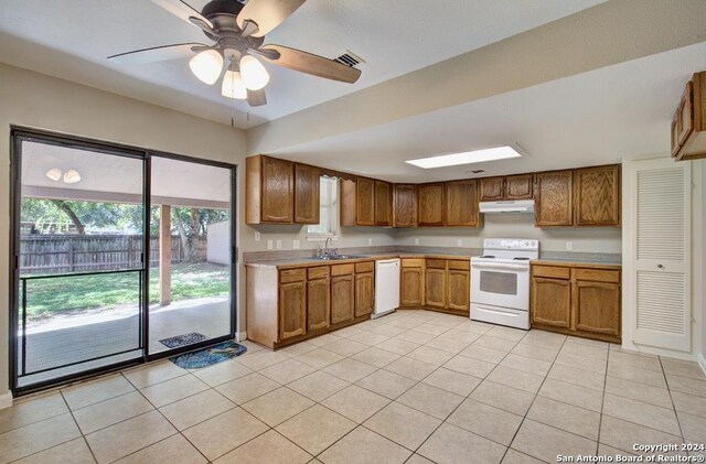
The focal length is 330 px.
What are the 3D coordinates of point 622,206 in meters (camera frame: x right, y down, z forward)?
(2.95, -0.28, 3.65)

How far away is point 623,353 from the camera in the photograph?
351 centimetres

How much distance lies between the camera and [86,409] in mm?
2393

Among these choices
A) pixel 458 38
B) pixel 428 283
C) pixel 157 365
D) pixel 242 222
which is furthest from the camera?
pixel 428 283

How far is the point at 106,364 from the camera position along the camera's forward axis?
118 inches

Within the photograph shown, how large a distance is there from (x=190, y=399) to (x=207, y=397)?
0.41 ft

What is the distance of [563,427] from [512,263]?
2.52 meters

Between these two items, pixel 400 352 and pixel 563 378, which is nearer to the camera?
pixel 563 378

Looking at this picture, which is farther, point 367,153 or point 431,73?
point 367,153

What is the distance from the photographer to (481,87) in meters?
2.12

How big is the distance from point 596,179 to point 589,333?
6.14 feet

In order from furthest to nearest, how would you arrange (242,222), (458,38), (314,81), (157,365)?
(242,222)
(157,365)
(314,81)
(458,38)

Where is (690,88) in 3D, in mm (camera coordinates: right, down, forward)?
(1820, -775, 1804)

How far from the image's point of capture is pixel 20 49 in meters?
2.21

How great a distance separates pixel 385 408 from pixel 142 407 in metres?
1.76

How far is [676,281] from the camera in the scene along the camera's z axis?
11.1 feet

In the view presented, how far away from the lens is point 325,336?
159 inches

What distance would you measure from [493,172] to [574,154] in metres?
1.15

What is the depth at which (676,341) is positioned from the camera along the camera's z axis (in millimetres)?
3365

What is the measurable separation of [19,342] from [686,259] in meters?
5.97

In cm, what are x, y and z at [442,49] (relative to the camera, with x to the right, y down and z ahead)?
(57, -117, 213)

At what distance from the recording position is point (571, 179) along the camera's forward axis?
14.1 feet
